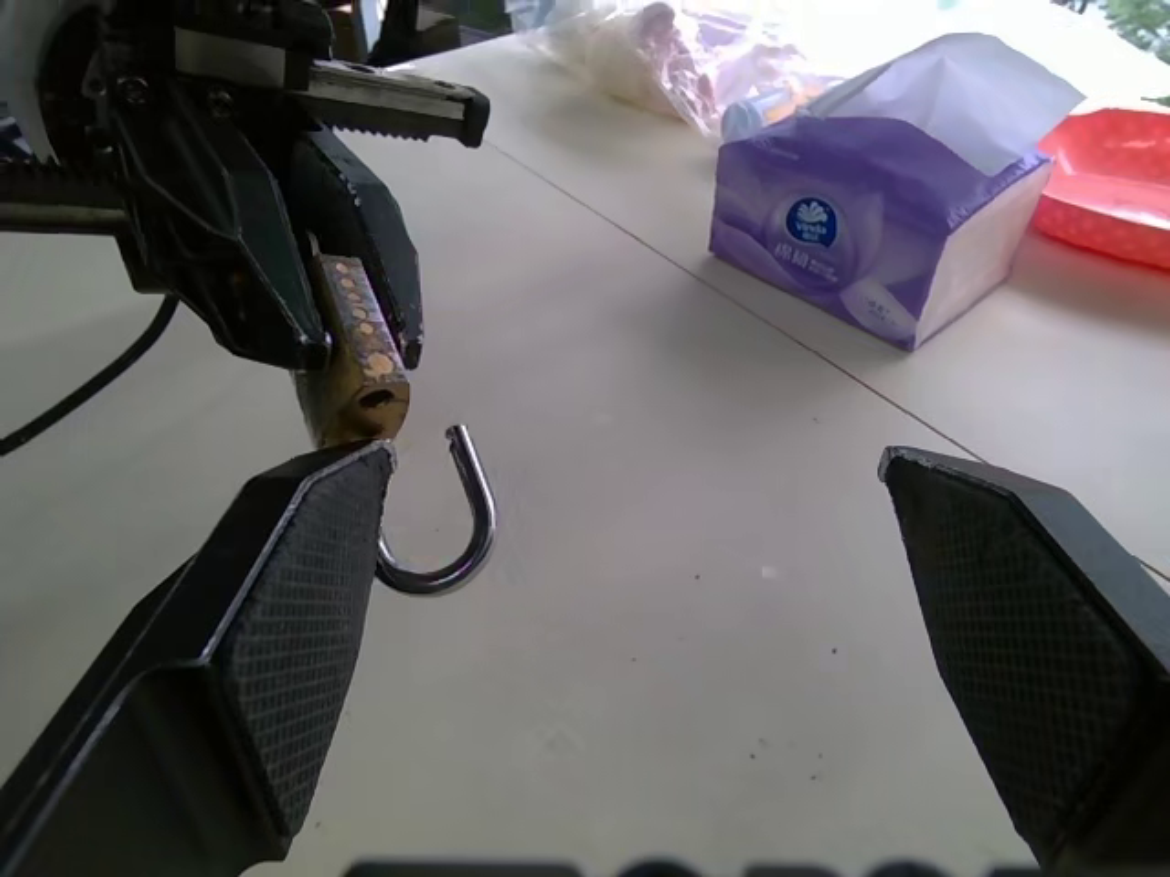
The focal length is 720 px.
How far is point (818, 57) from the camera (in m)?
0.46
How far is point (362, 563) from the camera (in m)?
0.09
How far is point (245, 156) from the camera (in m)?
0.13
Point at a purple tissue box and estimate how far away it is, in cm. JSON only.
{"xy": [854, 214], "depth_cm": 30.5}
